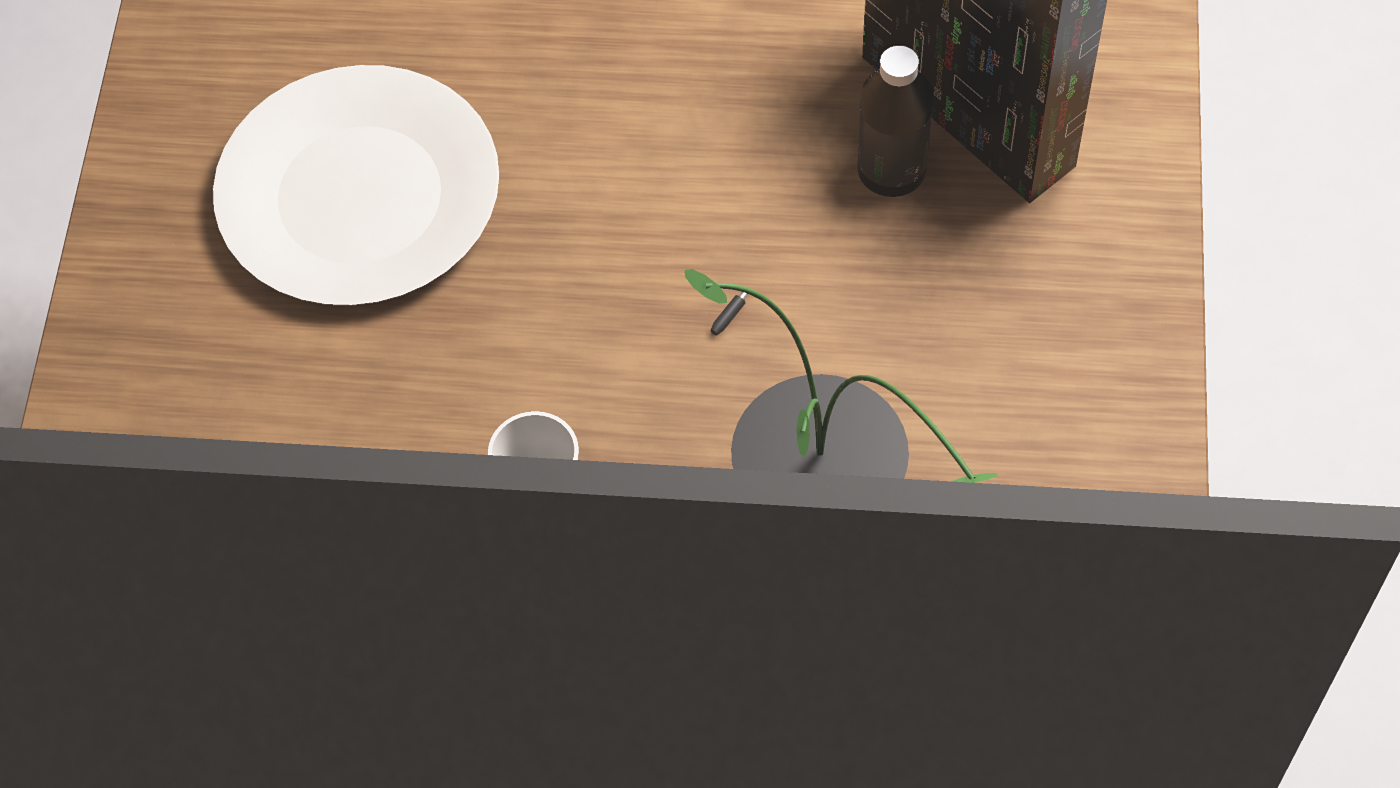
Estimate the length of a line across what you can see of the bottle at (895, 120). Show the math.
Actual size ≈ 5.6 cm
Edges: (860, 118), (930, 123)
Size in pixels = sqrt((930 - 860)^2 + (123 - 118)^2) = 70 px
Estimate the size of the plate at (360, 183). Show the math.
Actual size ≈ 23.9 cm
Edges: (217, 221), (494, 148)
Size in pixels = sqrt((494 - 217)^2 + (221 - 148)^2) = 286 px
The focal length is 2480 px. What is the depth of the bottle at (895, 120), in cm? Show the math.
Distance from the camera = focal length * actual size / size in pixels = 2480 * 5.6 / 70 = 198.4 cm
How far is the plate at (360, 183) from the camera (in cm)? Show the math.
Distance from the camera = focal length * actual size / size in pixels = 2480 * 23.9 / 286 = 207.2 cm
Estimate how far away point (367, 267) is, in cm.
206.1
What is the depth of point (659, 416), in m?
1.993
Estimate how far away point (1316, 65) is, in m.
2.911
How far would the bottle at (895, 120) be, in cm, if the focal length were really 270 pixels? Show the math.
Distance from the camera = focal length * actual size / size in pixels = 270 * 5.6 / 70 = 21.6 cm
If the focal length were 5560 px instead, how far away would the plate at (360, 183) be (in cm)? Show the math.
Distance from the camera = focal length * actual size / size in pixels = 5560 * 23.9 / 286 = 464.6 cm
